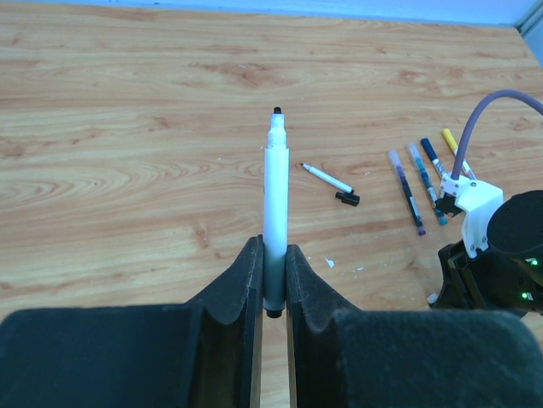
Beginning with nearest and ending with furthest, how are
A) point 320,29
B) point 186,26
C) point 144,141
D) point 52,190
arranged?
1. point 52,190
2. point 144,141
3. point 186,26
4. point 320,29

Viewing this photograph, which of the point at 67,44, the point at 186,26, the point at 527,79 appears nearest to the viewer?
the point at 67,44

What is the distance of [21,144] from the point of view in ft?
1.39

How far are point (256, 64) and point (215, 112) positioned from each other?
12.7 centimetres

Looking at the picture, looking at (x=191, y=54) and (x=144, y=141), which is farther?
(x=191, y=54)

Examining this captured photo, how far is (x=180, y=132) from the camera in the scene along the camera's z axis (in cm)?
47.6

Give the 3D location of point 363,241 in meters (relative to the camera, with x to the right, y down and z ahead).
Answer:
(0.127, 0.052, 0.456)

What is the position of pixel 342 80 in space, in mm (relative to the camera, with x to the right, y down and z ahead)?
(125, -216, 584)

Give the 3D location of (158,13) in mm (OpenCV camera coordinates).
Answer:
(-192, -325, 569)

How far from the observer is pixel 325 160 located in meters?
0.50

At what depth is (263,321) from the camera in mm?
388

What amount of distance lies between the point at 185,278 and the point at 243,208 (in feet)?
0.38

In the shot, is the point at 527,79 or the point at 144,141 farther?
the point at 527,79

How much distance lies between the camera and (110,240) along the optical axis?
0.39 m

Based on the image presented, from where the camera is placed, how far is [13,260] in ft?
1.20

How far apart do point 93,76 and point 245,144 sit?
24.4cm

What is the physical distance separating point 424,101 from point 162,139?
464 mm

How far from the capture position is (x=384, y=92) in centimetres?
59.1

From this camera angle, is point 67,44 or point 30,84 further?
point 67,44

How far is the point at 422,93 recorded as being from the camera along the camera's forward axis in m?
0.61

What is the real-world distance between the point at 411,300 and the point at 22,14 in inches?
27.69

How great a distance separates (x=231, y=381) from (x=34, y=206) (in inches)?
16.94

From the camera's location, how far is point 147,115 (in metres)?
0.48
